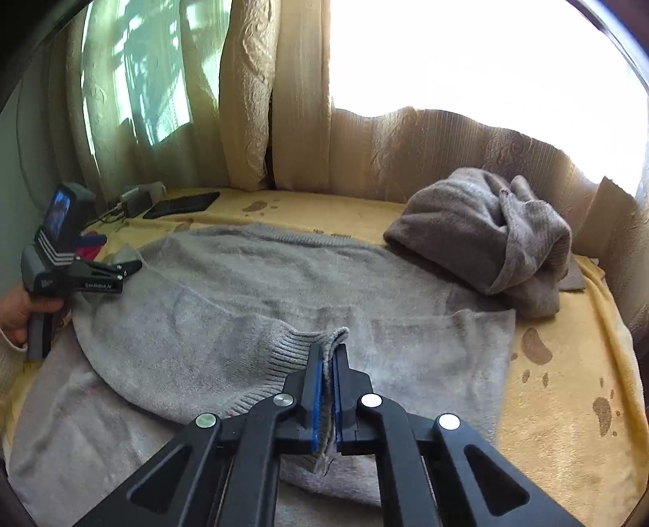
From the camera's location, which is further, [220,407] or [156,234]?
[156,234]

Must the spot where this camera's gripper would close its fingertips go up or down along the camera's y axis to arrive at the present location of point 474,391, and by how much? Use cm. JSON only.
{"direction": "down", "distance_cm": 3.5}

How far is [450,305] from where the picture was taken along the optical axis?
199 mm

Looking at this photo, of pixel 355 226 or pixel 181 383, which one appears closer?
pixel 181 383

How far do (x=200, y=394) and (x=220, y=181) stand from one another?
0.454m

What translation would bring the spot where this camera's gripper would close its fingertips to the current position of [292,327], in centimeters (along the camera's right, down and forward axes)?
(-2.6, -0.4, 4.4)

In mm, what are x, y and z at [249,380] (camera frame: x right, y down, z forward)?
(-50, 63, 145)

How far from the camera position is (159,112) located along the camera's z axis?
361mm

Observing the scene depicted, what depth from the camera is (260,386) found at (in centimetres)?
13.9

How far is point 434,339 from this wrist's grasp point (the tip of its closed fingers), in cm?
9.1

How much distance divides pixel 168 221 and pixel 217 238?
0.560 ft

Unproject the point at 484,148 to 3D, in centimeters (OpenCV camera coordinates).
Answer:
(23.3, -19.8, 27.3)

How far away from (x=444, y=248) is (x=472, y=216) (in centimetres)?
4.3

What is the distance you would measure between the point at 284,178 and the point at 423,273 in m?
0.303

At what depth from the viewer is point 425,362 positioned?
15.9cm

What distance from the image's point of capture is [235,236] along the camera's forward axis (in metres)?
0.302

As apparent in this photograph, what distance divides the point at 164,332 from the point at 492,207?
1.047 feet

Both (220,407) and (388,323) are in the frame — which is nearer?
(220,407)

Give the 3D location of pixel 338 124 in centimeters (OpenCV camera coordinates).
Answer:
(1.7, -23.3, 31.5)

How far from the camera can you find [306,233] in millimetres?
296

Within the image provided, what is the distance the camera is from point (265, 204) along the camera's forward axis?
387mm

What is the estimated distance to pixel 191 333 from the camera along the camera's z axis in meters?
0.175

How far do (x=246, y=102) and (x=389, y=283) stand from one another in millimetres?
300

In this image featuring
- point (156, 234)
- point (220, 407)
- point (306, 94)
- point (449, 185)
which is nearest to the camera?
point (220, 407)

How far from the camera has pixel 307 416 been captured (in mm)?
70

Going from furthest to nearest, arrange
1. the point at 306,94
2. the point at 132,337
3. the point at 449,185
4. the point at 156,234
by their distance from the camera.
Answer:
the point at 156,234
the point at 306,94
the point at 449,185
the point at 132,337

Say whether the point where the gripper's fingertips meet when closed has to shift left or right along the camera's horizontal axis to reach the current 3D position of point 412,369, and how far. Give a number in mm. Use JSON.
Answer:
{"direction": "right", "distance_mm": 58}
